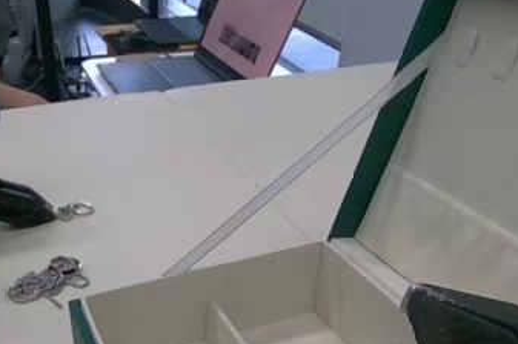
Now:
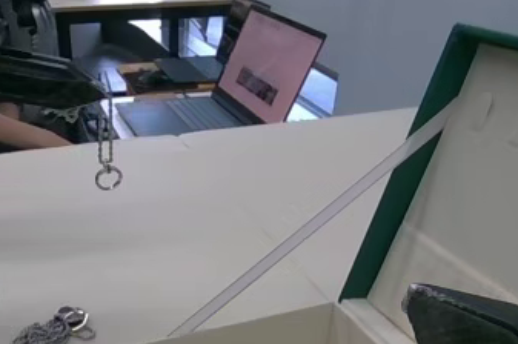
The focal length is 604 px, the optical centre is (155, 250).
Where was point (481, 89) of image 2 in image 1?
[466, 25]
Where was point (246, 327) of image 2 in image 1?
[239, 267]
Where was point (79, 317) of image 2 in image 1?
[72, 265]
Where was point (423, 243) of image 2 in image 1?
[409, 181]
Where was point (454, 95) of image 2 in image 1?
[439, 32]
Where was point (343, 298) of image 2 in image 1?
[332, 238]
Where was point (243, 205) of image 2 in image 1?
[230, 156]
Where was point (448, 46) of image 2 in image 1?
out of view
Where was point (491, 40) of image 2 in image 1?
out of view
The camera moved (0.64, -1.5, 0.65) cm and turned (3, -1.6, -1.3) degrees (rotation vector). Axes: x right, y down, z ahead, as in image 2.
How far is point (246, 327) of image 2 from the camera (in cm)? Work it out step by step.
Match in image 1: (239, 267)
Lens distortion: small
With the camera's turn undone = (239, 267) rotated by (-3, 1.6, 1.3) degrees = (256, 301)
Parallax in y = 301 - 327 = -26 px
Pixels from centre = 301 - 250 = 51 px
Depth = (focal length × move down - pixels from centre × move ahead) / parallax = (604 × (-1.5) - 51 × 0.65) / (-26) = (-906 - 33.15) / (-26) = -939.15 / (-26) = 36.1 cm
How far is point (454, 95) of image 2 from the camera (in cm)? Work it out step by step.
Match in image 1: (439, 32)
Lens distortion: small
With the camera's turn undone = (439, 32) rotated by (-3, 1.6, 1.3) degrees = (459, 71)
Parallax in y = 71 - 95 = -24 px
Pixels from centre = 71 - 250 = -179 px
Depth = (focal length × move down - pixels from centre × move ahead) / parallax = (604 × (-1.5) - (-179) × 0.65) / (-24) = (-906 - (-116.35)) / (-24) = -789.65 / (-24) = 32.9 cm
